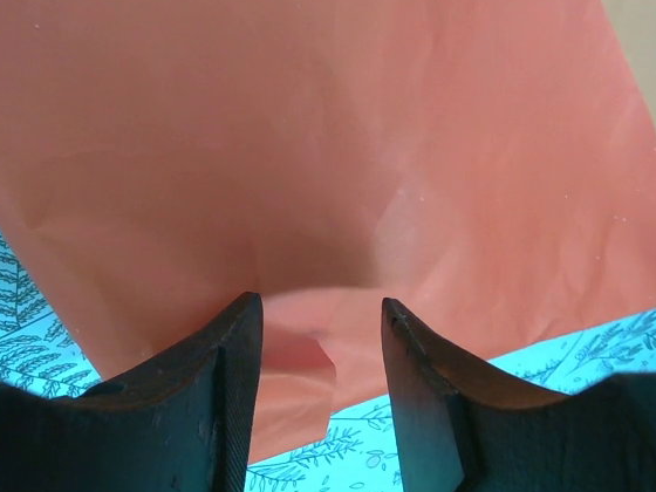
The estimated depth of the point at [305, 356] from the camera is 169 mm.
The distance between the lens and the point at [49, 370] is 137 mm.
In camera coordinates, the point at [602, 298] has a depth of 241 mm.
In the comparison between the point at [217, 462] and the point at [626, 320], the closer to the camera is the point at [217, 462].
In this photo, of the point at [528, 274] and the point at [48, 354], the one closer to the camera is the point at [48, 354].
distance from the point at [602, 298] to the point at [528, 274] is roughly 59 mm
